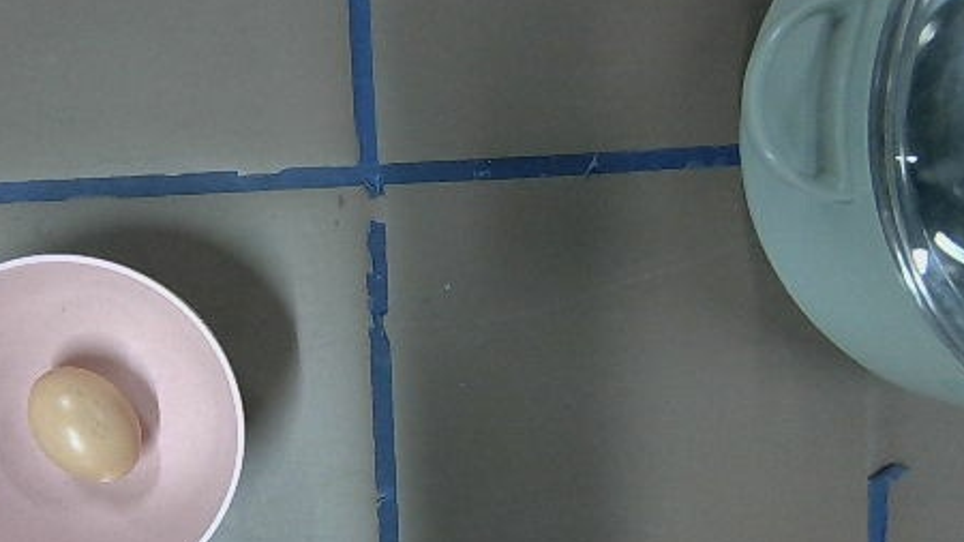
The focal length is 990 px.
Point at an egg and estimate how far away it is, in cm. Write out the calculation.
Location: (84, 425)
Edges: (39, 378), (129, 469)
Size in pixels = sqrt((129 - 39)^2 + (469 - 378)^2) = 128 px
True size ≈ 5.8 cm
Depth = focal length * true size / size in pixels = 990 * 5.8 / 128 = 44.9 cm
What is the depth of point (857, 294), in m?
0.384
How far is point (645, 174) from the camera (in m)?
0.468
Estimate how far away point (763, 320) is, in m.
0.475
